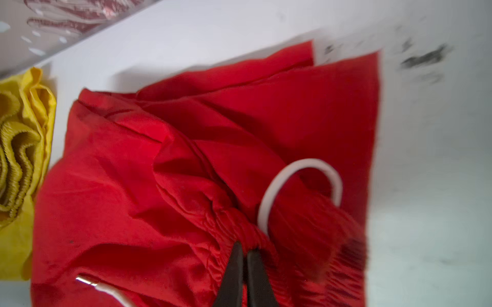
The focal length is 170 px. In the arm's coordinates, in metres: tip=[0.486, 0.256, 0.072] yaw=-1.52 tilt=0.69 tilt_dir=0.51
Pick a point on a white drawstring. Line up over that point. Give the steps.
White drawstring: at (306, 163)
Going straight down, the gripper lands at: (266, 223)
Offset right in the picture ~ 0.034 m
Offset up in the picture ~ 0.044 m
Picture right, in the arm's axes = (cos(yaw), sin(yaw)) = (cos(-1.52), sin(-1.52)) = (0.051, -0.999)
Picture up, in the arm's axes = (-sin(yaw), cos(yaw)) = (0.999, 0.051)
Move = offset right * picture right + offset up * picture up = 0.034 * (0.051, -0.999) + 0.044 * (0.999, 0.051) = (0.046, -0.032) m
New position = tip + move = (0.486, 0.256) + (0.046, -0.032) = (0.532, 0.224) m
Length of the move = sqrt(0.046**2 + (-0.032)**2) = 0.056 m
Lined up to begin with (within 0.02 m)? 0.056 >= 0.02, so no
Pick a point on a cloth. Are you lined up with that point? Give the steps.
Cloth: at (176, 152)
Going straight down, the gripper lands at: (266, 223)
Offset right in the picture ~ -0.058 m
Offset up in the picture ~ 0.054 m
Picture right, in the arm's axes = (cos(yaw), sin(yaw)) = (cos(-1.52), sin(-1.52)) = (0.051, -0.999)
Picture up, in the arm's axes = (-sin(yaw), cos(yaw)) = (0.999, 0.051)
Move = offset right * picture right + offset up * picture up = -0.058 * (0.051, -0.999) + 0.054 * (0.999, 0.051) = (0.051, 0.061) m
New position = tip + move = (0.486, 0.256) + (0.051, 0.061) = (0.537, 0.317) m
Length of the move = sqrt(0.051**2 + 0.061**2) = 0.080 m
Lined up (within 0.02 m)? 0.080 >= 0.02, so no
